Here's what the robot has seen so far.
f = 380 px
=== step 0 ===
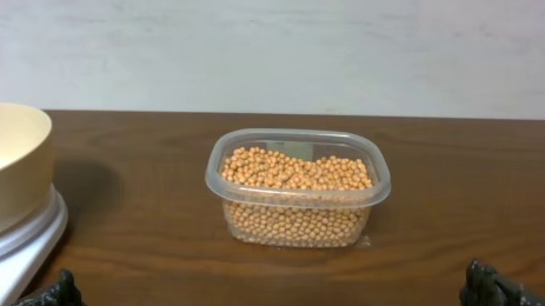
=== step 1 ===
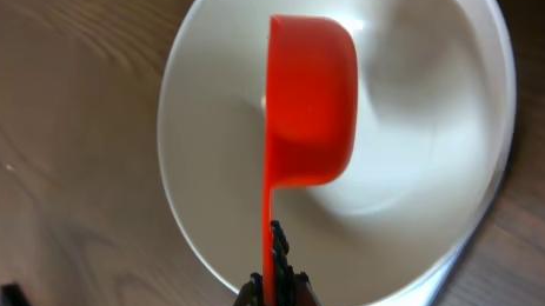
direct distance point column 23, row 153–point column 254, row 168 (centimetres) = 48.9
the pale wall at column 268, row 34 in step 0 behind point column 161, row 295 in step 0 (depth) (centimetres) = 27.0
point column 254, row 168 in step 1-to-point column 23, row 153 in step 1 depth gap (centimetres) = 32.6
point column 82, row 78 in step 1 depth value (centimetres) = 46.7
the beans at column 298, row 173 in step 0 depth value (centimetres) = 36.6
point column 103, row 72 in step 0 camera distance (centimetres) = 58.5
